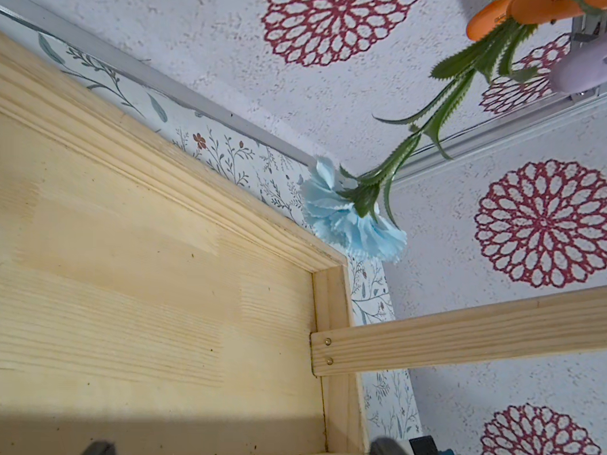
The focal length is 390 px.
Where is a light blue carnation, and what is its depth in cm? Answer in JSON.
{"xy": [369, 238], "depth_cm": 23.8}
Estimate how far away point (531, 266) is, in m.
0.677
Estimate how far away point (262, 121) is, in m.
0.533
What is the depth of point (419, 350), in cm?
39.8
